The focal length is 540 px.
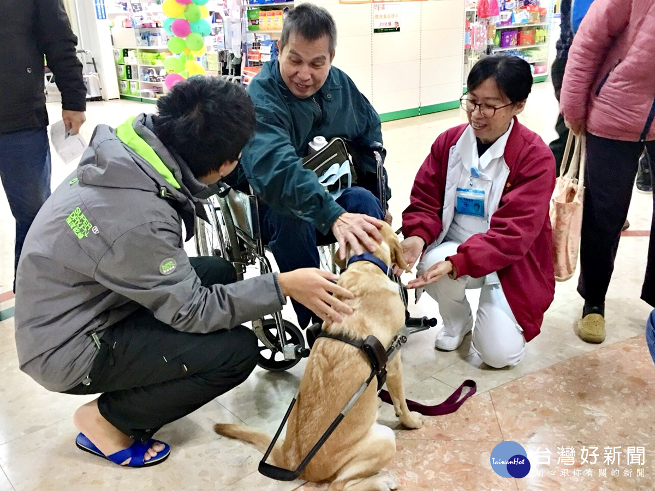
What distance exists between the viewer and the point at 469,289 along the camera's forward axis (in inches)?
110

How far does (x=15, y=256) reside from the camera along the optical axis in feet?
9.24

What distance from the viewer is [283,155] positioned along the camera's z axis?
5.96ft

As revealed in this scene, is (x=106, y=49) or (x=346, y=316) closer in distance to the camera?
(x=346, y=316)

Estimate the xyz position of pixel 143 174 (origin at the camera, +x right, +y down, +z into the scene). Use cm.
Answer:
(-47, -18, 138)

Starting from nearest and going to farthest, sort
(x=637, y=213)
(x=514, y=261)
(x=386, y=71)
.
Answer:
(x=514, y=261) < (x=637, y=213) < (x=386, y=71)

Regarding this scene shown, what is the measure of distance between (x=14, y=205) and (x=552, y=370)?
8.39 feet

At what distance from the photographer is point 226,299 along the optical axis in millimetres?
1527

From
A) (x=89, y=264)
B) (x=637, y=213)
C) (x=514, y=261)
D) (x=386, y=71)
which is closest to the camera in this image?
(x=89, y=264)

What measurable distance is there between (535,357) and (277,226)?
1200 mm

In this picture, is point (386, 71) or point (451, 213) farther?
point (386, 71)

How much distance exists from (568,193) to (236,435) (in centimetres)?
164

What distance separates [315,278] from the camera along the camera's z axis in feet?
4.91

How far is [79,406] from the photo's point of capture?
2051mm

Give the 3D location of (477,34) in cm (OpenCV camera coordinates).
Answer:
(248, -348, 884)

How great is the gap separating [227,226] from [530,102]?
7.75 m

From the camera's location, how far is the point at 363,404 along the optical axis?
5.00 feet

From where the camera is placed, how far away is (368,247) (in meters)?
1.68

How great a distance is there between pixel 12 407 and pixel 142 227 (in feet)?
3.94

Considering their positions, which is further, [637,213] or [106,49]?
[106,49]

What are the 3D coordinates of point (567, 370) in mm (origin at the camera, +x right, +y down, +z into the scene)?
(950, 495, 2117)

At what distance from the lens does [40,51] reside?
2514 millimetres

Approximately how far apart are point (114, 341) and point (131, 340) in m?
0.05
